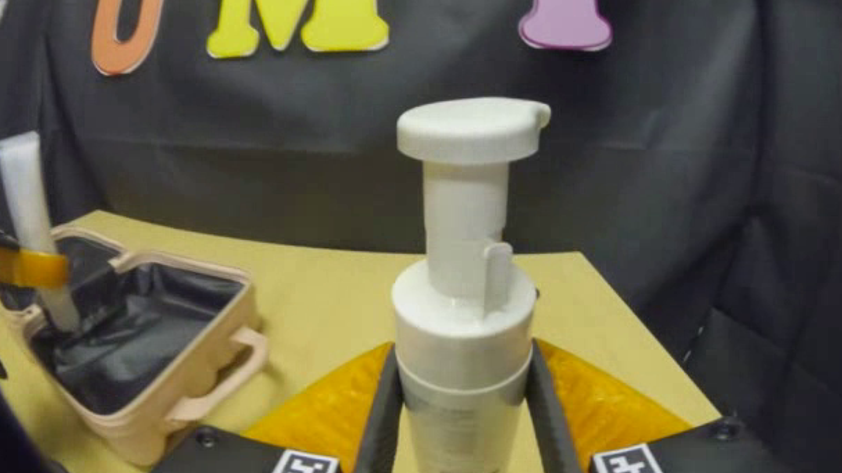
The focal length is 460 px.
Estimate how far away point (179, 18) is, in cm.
74.8
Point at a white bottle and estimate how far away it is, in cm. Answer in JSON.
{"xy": [465, 293], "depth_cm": 10.5}
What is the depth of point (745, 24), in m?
0.749
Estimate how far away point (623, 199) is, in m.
0.836
